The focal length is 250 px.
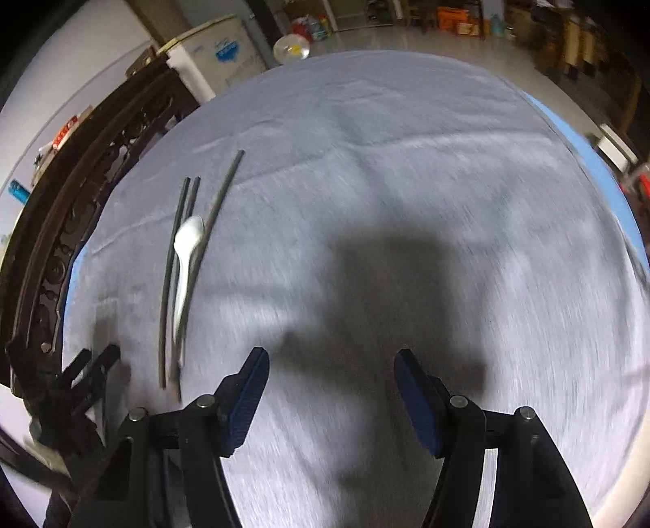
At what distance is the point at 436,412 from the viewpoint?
7.0 cm

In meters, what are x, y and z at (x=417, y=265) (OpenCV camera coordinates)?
(0.060, -0.014, 0.162)

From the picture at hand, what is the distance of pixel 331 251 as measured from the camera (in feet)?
0.599

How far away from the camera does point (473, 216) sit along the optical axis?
0.164 metres

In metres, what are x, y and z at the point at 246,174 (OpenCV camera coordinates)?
(-0.090, -0.125, 0.247)

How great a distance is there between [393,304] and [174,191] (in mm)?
323

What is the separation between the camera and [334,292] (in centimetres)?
17.0

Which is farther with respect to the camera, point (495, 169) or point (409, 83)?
point (409, 83)

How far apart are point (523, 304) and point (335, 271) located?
13.7 cm

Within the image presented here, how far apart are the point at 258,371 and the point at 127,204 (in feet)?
1.509

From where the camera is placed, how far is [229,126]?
12.51 inches

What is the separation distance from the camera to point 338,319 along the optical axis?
163mm

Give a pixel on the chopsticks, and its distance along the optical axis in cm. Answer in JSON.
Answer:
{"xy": [169, 276], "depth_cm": 22.1}

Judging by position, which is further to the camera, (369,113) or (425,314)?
(369,113)

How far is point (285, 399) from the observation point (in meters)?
0.152

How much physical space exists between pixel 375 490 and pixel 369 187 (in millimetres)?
225

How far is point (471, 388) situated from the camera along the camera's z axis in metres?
0.125

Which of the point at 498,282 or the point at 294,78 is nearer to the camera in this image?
the point at 498,282
